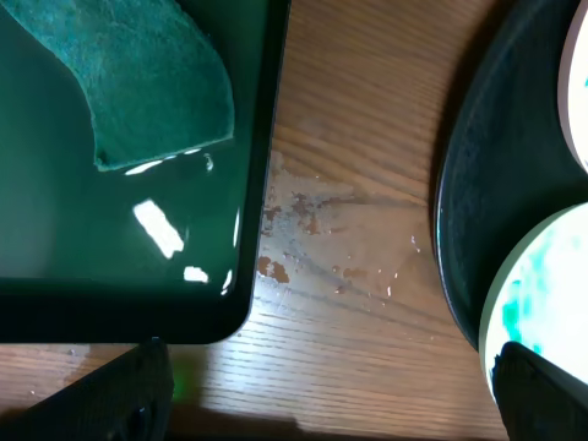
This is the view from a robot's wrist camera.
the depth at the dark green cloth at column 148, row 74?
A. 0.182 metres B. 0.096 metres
A.
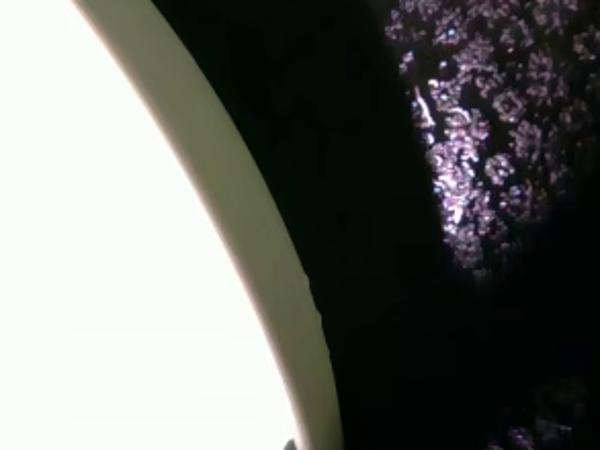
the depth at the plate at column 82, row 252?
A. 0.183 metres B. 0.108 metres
B.
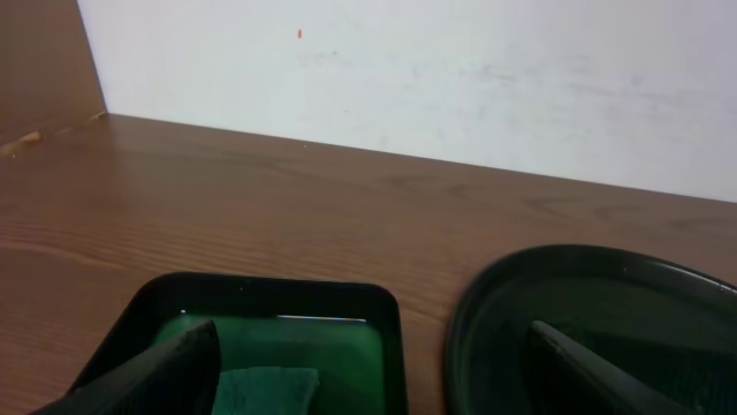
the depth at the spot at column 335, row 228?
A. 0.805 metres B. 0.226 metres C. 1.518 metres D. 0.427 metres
D.
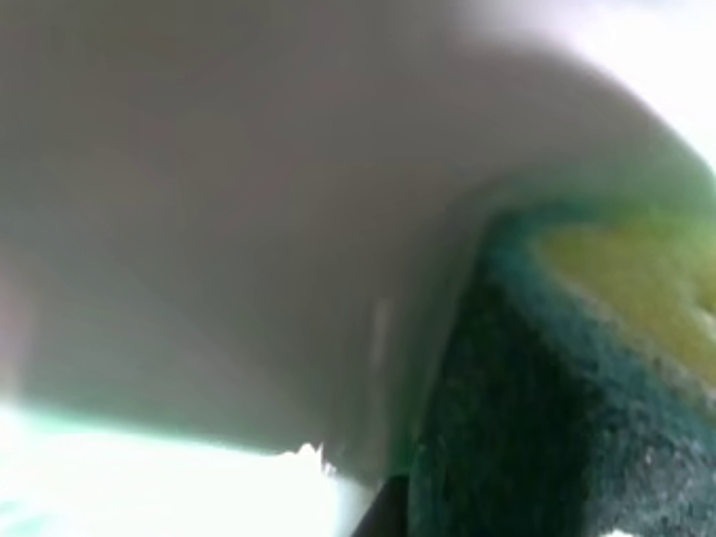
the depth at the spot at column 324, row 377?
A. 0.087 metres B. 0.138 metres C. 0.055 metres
A.
